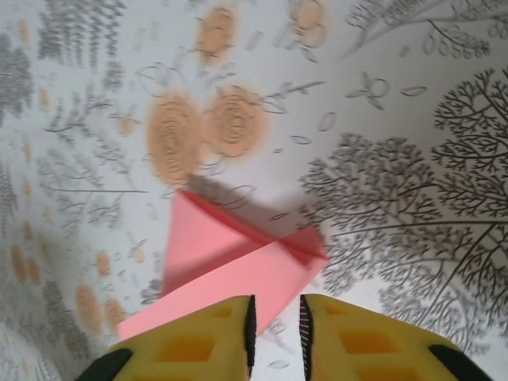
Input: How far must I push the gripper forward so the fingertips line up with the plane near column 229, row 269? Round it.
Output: 5 cm
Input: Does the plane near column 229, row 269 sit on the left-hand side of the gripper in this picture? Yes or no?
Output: yes
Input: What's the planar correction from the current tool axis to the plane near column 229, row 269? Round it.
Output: 2 cm left; 3 cm down
